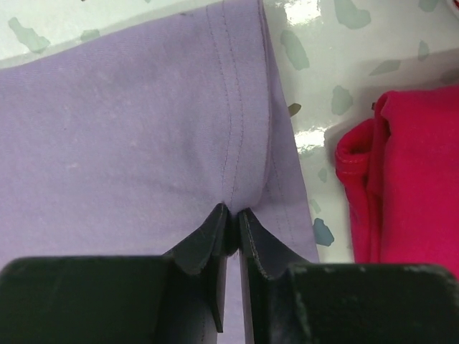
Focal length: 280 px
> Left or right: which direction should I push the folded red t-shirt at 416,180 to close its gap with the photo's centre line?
Left.
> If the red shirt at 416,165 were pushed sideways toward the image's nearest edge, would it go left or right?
Right.
